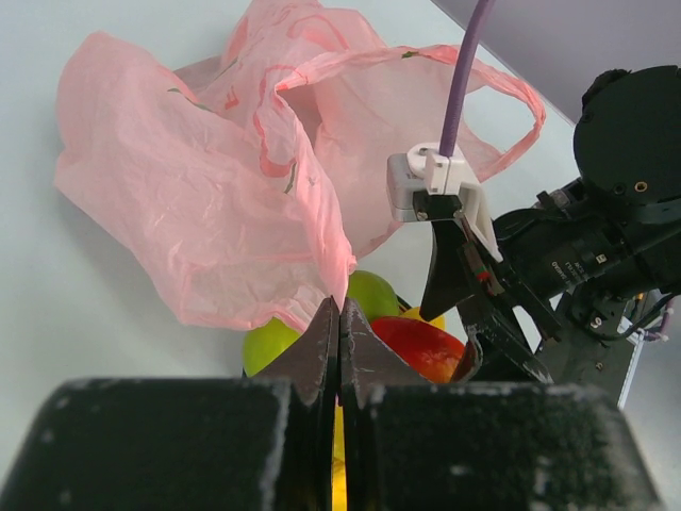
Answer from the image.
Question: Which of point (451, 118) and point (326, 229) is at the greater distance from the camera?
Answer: Point (451, 118).

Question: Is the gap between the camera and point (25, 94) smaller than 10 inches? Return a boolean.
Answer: false

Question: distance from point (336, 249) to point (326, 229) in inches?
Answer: About 0.4 inches apart.

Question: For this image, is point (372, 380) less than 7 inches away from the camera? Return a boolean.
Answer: true

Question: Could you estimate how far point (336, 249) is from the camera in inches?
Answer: The depth is 5.8 inches.

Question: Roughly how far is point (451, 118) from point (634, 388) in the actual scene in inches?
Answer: They're about 19.8 inches apart.

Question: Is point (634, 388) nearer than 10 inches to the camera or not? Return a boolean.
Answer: false

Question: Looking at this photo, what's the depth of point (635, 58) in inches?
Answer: Around 25.5 inches.

